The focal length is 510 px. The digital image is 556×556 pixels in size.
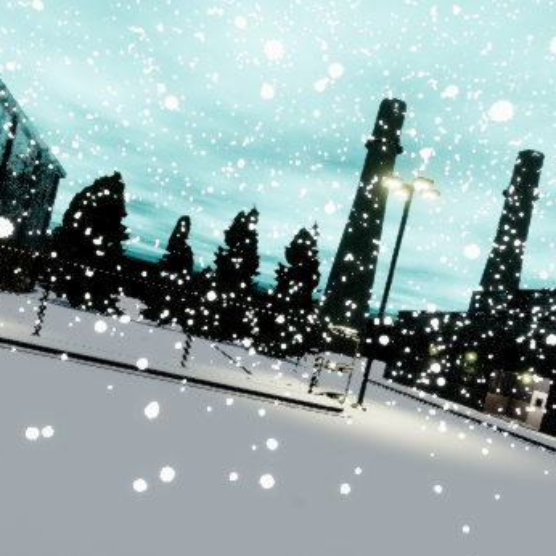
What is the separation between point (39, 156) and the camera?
5690 cm

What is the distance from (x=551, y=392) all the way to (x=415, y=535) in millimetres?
30090

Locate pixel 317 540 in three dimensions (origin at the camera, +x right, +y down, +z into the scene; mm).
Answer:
(526, 3528, 6511)

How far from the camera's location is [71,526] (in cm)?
530

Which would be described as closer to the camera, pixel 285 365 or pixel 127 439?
pixel 127 439

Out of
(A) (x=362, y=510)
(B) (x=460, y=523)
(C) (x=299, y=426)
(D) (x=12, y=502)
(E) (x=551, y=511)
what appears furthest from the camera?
(C) (x=299, y=426)

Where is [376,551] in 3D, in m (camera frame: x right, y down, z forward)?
(1.34, 3.74, 6.61)

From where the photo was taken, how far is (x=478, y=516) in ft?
31.4

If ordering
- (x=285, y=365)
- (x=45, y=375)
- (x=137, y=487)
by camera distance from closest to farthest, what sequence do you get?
(x=137, y=487)
(x=45, y=375)
(x=285, y=365)

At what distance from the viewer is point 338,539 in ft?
22.1

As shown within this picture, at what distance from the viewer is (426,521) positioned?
849cm

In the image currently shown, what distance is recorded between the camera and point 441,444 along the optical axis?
18.0 metres

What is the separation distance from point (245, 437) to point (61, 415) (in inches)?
159

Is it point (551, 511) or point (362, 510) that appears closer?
point (362, 510)

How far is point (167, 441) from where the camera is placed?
9.77 m

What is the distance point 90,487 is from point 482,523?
23.3 ft

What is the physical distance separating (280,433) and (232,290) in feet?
125

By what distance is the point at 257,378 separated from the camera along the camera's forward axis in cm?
2300

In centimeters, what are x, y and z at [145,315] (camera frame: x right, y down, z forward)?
(-1306, 400, 5038)

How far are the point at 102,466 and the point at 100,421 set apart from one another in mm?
2742

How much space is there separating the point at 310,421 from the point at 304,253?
31.3m

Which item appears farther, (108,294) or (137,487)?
(108,294)

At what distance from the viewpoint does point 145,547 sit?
206 inches
